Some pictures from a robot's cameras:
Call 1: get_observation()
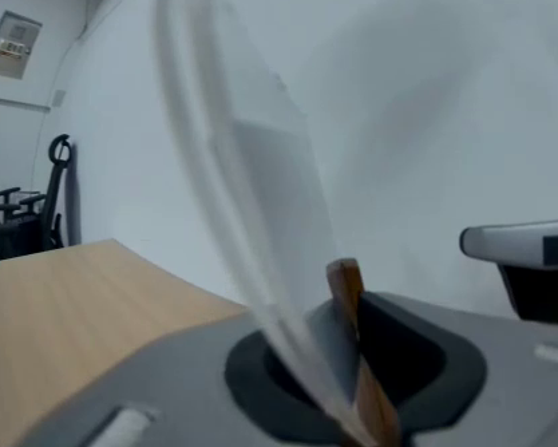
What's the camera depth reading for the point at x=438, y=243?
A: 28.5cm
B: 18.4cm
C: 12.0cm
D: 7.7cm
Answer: A
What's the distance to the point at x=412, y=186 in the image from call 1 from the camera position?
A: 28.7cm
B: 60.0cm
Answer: A
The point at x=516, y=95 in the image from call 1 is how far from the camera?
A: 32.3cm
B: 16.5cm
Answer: B
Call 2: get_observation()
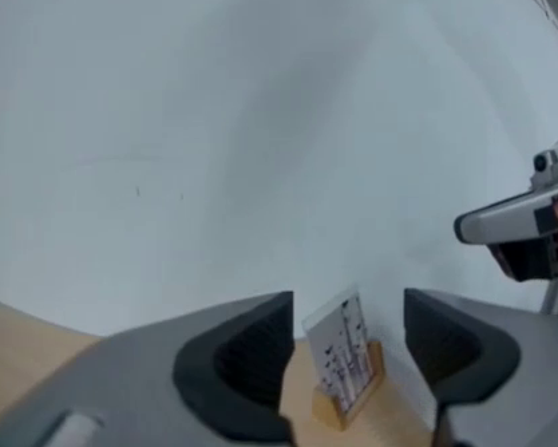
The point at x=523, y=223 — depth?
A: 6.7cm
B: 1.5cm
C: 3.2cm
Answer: A
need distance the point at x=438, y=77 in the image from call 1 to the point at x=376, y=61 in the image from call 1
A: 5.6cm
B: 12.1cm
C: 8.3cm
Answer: B
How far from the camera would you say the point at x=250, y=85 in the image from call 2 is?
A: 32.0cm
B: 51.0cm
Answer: A
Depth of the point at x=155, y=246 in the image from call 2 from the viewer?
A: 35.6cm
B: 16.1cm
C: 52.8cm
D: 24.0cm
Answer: A
